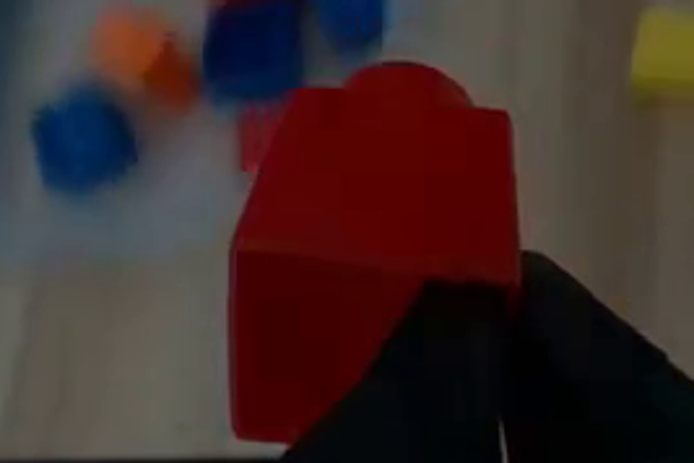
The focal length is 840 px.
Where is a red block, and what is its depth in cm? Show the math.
Location: (367, 238)
Endpoints: (232, 254), (518, 254)
Size in the image = 518 − 232 = 286 px
Real size ≈ 3.2 cm
Depth = focal length × real size / size in the image = 840 × 3.2 / 286 = 9.4 cm
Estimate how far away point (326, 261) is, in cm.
9.2
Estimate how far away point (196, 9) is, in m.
0.350
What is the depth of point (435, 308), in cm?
8.5
